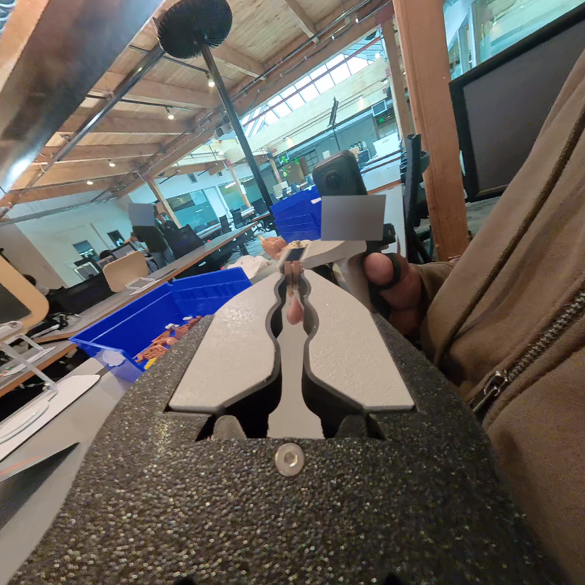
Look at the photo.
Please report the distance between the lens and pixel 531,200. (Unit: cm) The depth is 14.5 cm.
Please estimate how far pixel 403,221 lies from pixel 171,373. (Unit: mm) Just about 996 mm.
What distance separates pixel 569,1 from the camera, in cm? Somewhere near 238.2 cm.
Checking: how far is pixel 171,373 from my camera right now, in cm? About 7.2 cm.
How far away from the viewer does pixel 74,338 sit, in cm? The camera is 45.9 cm from pixel 74,338.
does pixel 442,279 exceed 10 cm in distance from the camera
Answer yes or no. Yes
